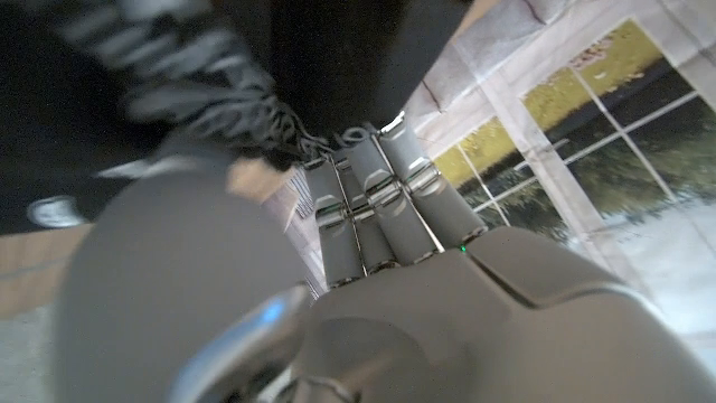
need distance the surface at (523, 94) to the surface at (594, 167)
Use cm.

Approximately 15.3 centimeters.

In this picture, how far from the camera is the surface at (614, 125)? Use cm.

Roughly 36.9 centimeters from the viewpoint.

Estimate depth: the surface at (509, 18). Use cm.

Around 41.5 centimeters.

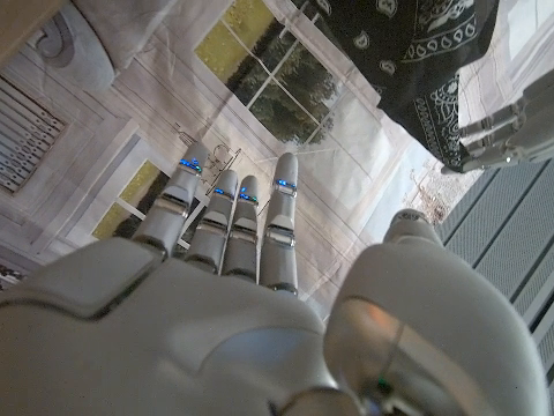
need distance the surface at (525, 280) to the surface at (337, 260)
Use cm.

Approximately 107.6 centimeters.

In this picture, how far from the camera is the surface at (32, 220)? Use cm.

Roughly 42.7 centimeters from the viewpoint.

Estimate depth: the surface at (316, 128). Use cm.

Around 52.2 centimeters.

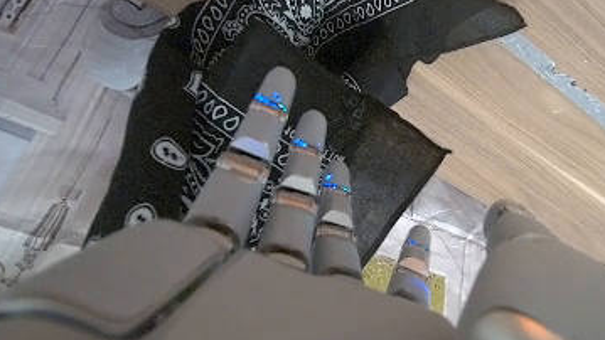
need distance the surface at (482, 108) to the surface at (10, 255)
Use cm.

Approximately 49.1 centimeters.

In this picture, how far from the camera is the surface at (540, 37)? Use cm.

Roughly 28.1 centimeters from the viewpoint.

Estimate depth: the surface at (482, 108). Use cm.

Around 38.3 centimeters.

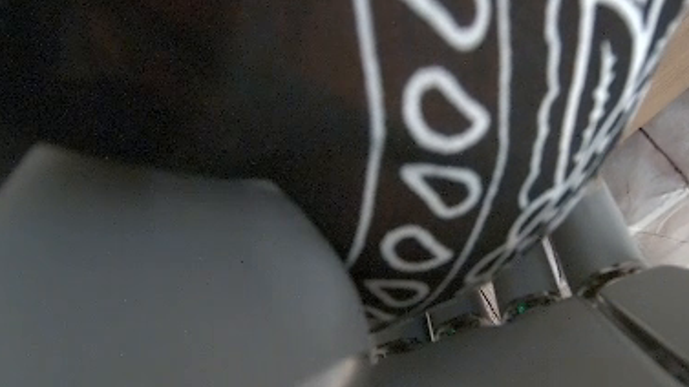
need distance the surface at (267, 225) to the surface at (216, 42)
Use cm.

Approximately 2.0 centimeters.

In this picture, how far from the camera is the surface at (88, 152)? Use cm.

Roughly 5.7 centimeters from the viewpoint.

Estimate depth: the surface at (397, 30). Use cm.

Around 4.7 centimeters.

